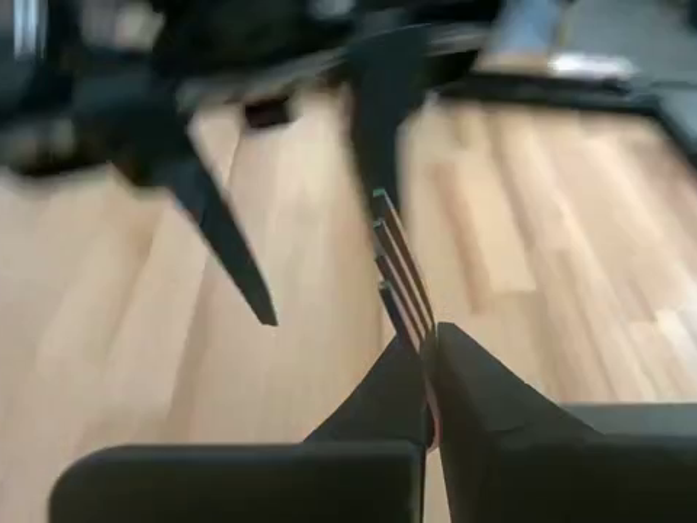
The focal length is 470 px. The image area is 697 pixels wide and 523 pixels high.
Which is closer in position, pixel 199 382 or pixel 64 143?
pixel 64 143

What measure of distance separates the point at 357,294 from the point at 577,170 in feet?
1.022

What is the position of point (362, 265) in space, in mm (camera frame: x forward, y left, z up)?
(394, -12, -3)

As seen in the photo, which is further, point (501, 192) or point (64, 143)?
point (501, 192)

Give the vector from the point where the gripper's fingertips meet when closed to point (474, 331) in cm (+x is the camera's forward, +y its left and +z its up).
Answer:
(24.5, -7.8, -3.4)

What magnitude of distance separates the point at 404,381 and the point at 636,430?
309 mm

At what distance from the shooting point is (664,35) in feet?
10.182

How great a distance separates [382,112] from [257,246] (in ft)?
0.881

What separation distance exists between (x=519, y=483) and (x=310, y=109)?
0.548m

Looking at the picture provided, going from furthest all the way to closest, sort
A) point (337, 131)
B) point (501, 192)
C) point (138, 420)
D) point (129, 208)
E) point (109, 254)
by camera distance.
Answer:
point (337, 131), point (501, 192), point (129, 208), point (109, 254), point (138, 420)

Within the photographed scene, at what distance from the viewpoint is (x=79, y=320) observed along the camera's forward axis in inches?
13.42

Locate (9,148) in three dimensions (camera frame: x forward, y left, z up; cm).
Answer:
(15.0, 10.3, 3.4)

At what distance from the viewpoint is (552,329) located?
0.358 m

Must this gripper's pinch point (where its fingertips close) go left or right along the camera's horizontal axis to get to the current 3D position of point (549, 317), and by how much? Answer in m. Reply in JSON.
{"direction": "right", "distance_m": 0.143}

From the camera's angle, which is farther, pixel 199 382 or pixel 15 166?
pixel 199 382

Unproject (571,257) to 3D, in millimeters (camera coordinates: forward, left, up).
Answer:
(416, -203, 3)

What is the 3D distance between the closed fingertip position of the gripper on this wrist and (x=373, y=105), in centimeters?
8.0

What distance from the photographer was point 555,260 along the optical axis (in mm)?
411

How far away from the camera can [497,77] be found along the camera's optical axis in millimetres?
614

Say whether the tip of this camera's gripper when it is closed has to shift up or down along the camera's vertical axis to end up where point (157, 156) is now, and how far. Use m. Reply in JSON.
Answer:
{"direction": "up", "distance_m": 0.050}

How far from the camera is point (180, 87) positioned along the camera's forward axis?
15.4 centimetres

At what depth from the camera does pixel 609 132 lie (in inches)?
22.51

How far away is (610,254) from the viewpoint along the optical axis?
42.2 cm

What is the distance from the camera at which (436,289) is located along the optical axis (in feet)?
1.247

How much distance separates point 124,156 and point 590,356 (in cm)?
33.5

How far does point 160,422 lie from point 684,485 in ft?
1.004

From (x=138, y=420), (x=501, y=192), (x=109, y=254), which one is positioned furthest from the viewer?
(x=501, y=192)
